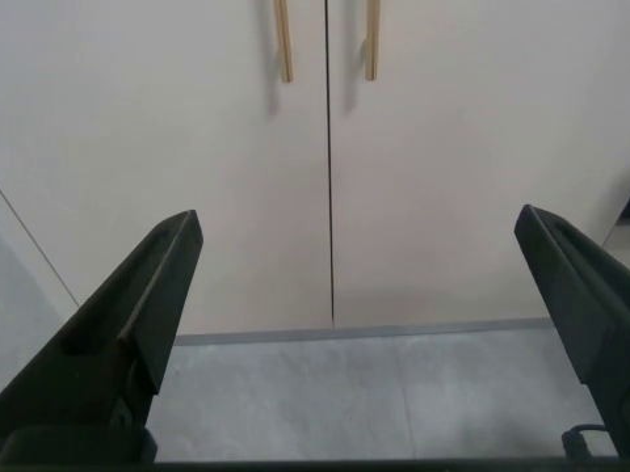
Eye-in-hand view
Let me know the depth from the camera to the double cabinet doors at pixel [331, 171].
505 mm
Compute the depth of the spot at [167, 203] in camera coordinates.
525 mm
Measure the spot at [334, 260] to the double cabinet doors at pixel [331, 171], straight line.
153 mm
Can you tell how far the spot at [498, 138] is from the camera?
482 mm
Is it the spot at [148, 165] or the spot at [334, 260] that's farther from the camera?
the spot at [334, 260]
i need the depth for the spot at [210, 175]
499 mm
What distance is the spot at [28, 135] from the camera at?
454 mm
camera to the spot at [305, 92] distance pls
436 mm
